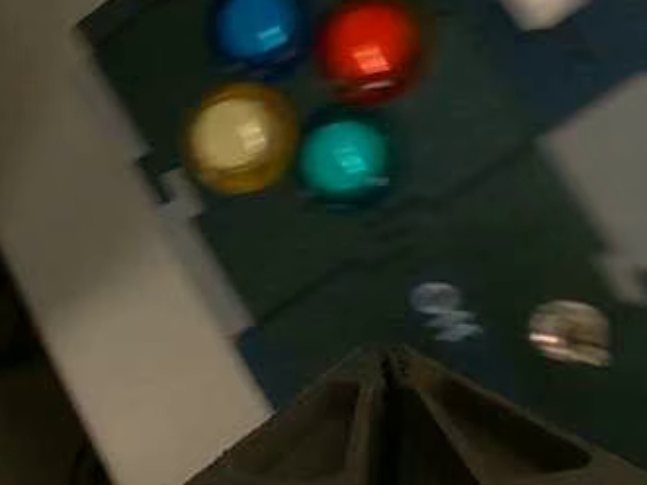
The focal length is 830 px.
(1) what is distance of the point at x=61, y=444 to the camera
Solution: 58.0 cm
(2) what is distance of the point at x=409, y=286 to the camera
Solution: 24.0 cm
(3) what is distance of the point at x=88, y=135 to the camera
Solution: 35.3 cm
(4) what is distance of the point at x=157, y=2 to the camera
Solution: 25.6 cm
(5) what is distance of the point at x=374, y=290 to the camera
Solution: 24.2 cm
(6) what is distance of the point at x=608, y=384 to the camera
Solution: 23.0 cm
